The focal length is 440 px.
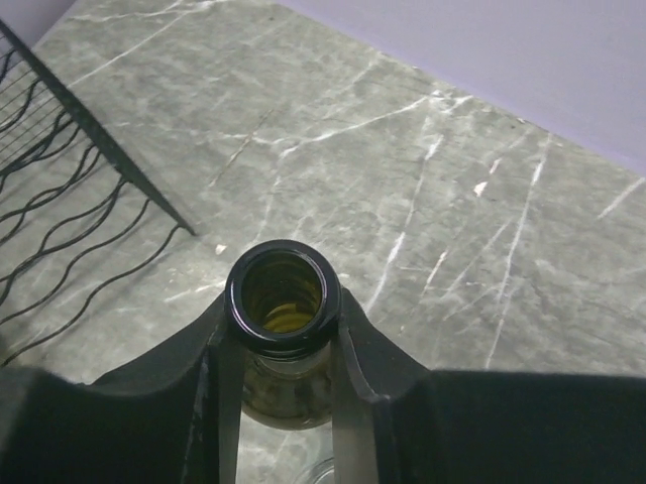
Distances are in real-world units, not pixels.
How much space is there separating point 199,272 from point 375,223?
0.172m

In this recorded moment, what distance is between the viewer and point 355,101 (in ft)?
1.494

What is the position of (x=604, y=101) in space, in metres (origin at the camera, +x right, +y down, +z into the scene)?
(0.240, -0.121, 0.380)

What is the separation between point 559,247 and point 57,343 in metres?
0.466

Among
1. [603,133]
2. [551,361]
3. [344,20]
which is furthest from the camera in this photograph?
[344,20]

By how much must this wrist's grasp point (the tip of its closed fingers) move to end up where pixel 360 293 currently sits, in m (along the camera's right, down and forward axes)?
(0.045, 0.029, 0.247)

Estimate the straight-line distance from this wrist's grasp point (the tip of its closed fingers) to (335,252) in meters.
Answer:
0.260

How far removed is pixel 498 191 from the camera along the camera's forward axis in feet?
1.384

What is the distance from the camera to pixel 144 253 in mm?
412

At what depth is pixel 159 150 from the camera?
444mm

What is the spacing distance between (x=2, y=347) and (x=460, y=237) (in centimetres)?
43.4

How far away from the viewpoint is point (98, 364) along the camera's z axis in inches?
15.06

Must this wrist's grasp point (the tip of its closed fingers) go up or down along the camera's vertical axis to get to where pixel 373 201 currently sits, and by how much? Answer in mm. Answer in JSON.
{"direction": "up", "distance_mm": 57}

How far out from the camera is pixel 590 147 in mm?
429

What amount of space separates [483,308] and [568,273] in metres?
0.084

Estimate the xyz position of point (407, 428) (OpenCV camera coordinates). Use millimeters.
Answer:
(8, 17, 40)

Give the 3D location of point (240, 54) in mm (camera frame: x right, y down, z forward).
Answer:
(-91, -206, 477)

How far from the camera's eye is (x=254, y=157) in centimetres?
43.9

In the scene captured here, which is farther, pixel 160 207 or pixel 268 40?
pixel 268 40

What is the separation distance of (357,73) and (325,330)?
0.413 metres

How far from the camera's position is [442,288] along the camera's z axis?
39.6 cm

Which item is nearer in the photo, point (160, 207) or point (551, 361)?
point (551, 361)

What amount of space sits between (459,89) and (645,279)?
0.247 m

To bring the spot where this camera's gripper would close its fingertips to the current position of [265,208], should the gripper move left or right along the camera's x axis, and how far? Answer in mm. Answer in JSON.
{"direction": "left", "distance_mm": 44}

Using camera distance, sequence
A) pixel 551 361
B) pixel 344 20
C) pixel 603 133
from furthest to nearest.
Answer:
pixel 344 20 → pixel 603 133 → pixel 551 361

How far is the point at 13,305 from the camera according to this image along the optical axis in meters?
0.398

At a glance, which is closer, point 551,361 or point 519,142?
point 551,361
